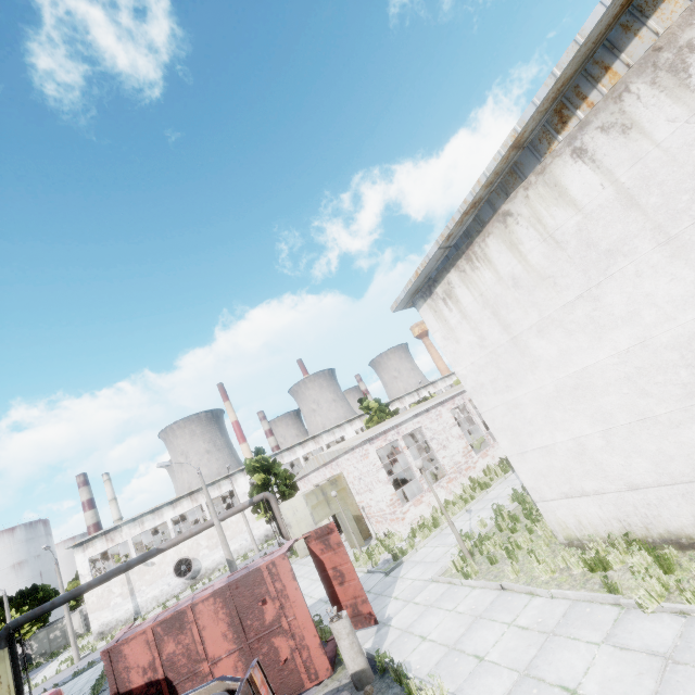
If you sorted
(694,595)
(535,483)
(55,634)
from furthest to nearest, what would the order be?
(55,634) > (535,483) > (694,595)

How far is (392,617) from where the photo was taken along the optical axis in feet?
33.7

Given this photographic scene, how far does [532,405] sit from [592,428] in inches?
52.4

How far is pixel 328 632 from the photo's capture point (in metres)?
10.9

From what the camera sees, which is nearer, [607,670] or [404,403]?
[607,670]

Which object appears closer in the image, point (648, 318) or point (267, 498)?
point (648, 318)

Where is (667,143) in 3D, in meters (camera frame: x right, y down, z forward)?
(5.23, -3.33, 5.69)

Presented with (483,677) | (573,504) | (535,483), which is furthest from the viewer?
(535,483)

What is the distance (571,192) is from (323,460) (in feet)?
65.1

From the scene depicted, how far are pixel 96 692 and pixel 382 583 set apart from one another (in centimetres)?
1768

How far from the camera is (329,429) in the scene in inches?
2168

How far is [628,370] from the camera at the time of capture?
22.7ft

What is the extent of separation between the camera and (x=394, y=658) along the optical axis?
328 inches

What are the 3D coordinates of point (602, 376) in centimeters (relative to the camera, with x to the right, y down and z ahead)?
(537, 61, 733)

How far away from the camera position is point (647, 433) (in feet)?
22.7

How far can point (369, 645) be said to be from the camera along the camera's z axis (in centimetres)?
943

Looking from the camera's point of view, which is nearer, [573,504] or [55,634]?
[573,504]

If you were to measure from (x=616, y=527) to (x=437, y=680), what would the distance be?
5113mm

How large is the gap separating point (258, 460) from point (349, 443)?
14213 millimetres

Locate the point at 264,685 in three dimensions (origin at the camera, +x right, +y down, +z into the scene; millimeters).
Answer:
(-1077, 4384, 4504)

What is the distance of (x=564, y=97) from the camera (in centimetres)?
664

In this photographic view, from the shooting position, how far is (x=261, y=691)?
4418mm

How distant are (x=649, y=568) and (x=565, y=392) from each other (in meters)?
3.47
